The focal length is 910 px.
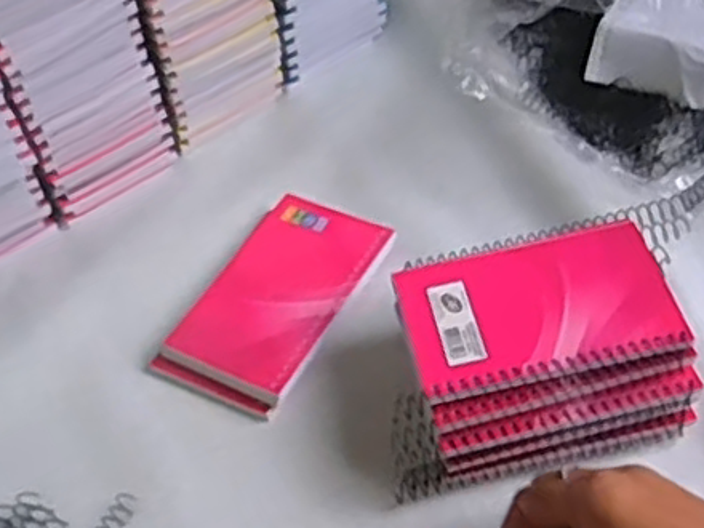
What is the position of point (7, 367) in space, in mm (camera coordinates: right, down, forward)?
(-202, 61, 535)

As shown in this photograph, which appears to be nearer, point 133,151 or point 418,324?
point 418,324

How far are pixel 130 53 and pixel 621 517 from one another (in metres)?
0.400

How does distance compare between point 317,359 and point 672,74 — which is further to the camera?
point 672,74

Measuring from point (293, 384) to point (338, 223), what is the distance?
0.380ft

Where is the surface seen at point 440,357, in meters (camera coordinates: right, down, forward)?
(0.043, 0.045, 0.436)

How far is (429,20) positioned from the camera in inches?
26.79

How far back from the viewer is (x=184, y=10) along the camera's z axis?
573 millimetres

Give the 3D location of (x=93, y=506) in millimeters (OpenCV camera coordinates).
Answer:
(-132, 124, 466)

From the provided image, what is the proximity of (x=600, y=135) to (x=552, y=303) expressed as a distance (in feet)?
0.615

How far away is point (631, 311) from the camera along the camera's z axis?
0.437 meters

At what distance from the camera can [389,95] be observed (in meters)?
0.645

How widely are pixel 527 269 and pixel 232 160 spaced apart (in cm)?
25.2

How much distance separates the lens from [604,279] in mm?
451

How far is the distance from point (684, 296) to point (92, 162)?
0.378 meters

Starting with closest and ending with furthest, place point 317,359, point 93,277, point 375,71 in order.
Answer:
point 317,359
point 93,277
point 375,71

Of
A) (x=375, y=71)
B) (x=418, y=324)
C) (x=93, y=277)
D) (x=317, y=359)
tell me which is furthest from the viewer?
(x=375, y=71)

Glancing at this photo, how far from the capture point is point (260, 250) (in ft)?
1.806

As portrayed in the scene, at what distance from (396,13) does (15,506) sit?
0.442m

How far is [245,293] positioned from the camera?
530mm

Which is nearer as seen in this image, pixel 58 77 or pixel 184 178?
pixel 58 77

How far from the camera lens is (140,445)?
1.597 ft

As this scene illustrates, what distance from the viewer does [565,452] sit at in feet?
1.465
